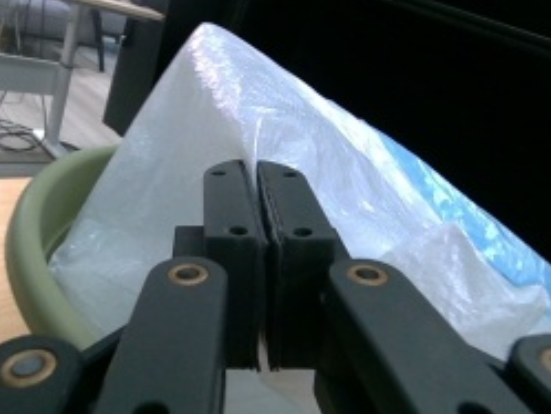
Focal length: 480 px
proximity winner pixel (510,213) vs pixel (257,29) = Pixel (510,213)
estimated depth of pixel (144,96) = 1.98 m
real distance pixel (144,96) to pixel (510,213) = 1.43 m
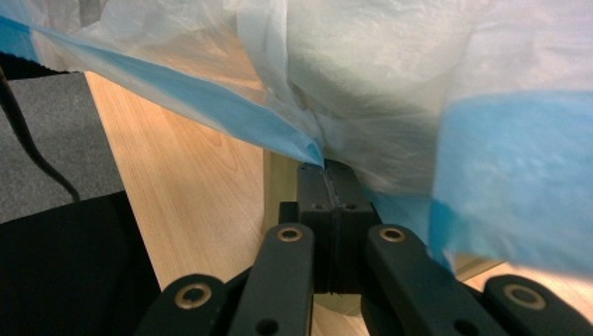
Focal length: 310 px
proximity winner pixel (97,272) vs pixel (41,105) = Pixel (97,272)
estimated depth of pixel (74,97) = 1.15 m
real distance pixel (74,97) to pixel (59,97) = 0.05 m
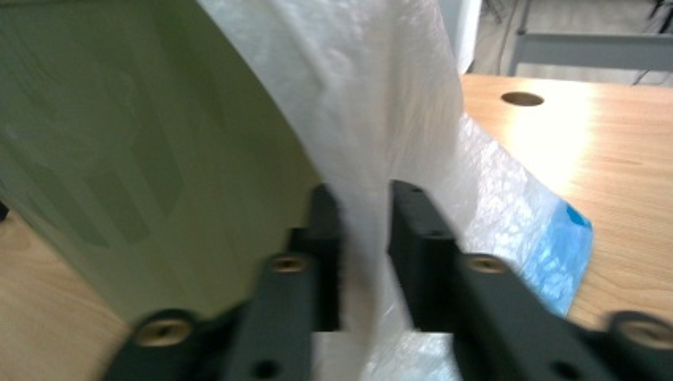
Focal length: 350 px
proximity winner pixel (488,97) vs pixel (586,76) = Pixel (488,97)
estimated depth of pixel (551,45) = 1.58 m
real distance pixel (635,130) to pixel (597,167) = 0.10 m
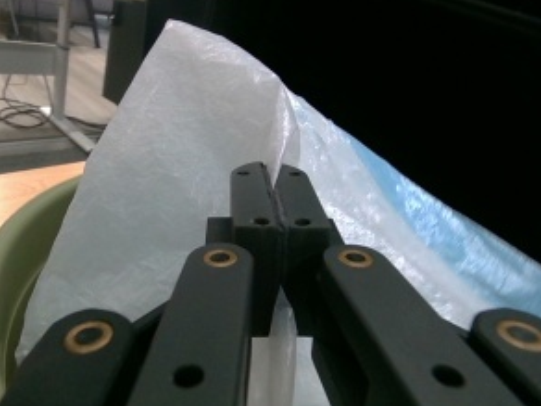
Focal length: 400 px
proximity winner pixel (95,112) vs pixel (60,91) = Pixel (60,91)
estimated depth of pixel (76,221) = 0.16 m
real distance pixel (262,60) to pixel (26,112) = 1.29 m
